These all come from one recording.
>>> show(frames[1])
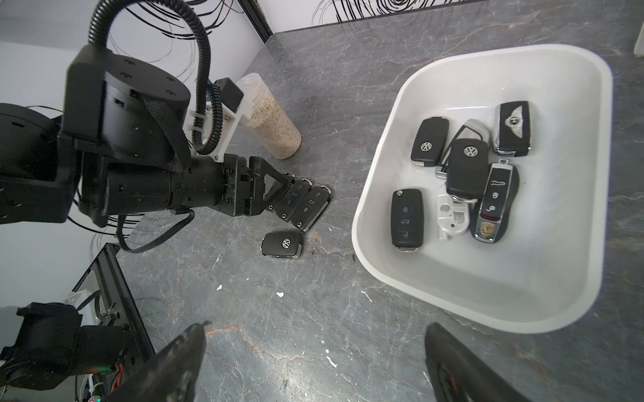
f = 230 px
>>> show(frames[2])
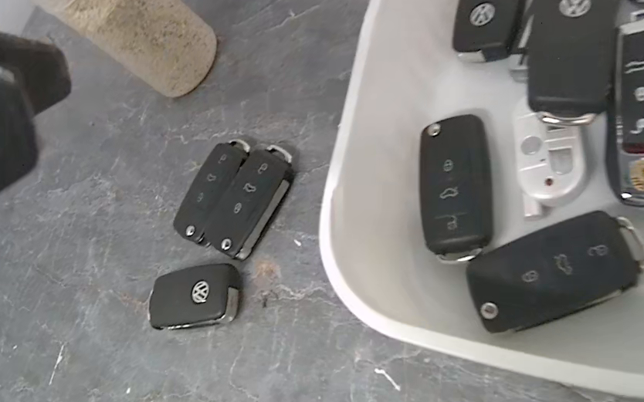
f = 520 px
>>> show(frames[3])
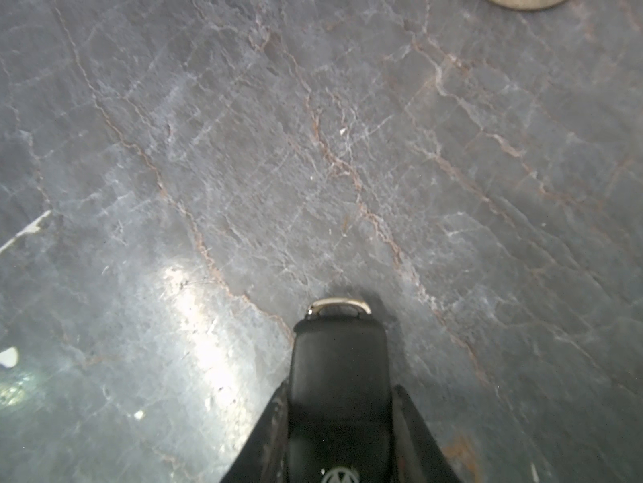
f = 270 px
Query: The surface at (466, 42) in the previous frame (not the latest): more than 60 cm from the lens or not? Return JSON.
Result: {"answer": false}
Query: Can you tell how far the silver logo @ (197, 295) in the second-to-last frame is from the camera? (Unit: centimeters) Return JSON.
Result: {"answer_cm": 30.6}
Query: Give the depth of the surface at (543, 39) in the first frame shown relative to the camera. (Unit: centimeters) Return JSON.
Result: {"answer_cm": 28.2}
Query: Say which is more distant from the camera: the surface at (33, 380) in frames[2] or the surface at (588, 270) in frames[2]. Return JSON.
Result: {"answer": "surface at (33, 380) in frames[2]"}
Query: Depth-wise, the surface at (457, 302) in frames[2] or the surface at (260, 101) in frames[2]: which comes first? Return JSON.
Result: {"answer": "surface at (457, 302) in frames[2]"}
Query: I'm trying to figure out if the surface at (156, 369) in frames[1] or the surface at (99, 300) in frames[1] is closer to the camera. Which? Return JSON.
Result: {"answer": "surface at (156, 369) in frames[1]"}
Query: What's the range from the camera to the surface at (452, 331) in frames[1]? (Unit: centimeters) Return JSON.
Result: {"answer_cm": 20.5}
